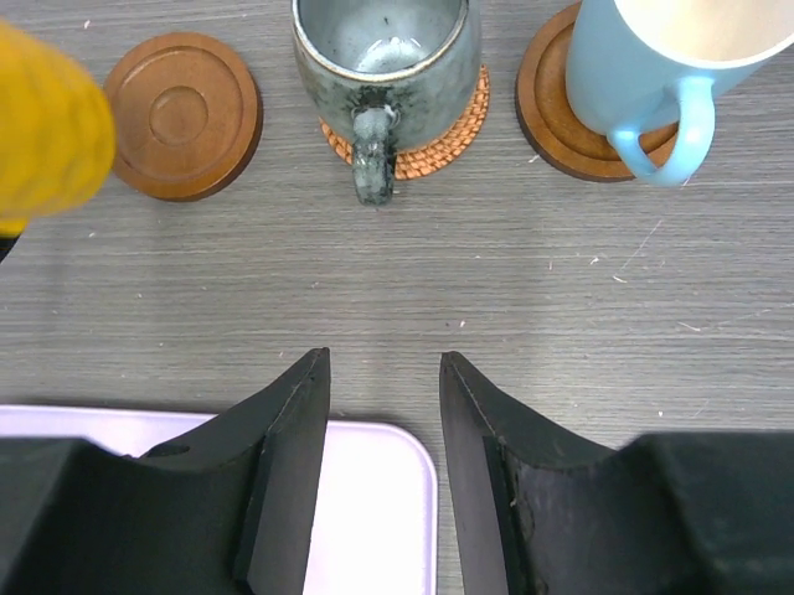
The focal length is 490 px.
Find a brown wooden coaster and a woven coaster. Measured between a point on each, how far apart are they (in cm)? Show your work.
Brown wooden coaster: at (182, 93), depth ≈ 31.5 cm
Woven coaster: at (426, 160), depth ≈ 29.6 cm
Difference across the image ≈ 16.4 cm
Depth difference = 31.5 - 29.6 = 1.9 cm
Distance = √(difference across the image² + depth difference²) = √(16.4² + 1.9²) = 16.5 cm
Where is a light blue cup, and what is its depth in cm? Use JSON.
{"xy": [651, 62], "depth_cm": 19.1}
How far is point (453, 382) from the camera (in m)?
0.115
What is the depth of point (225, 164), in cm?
30.4
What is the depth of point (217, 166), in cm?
30.5
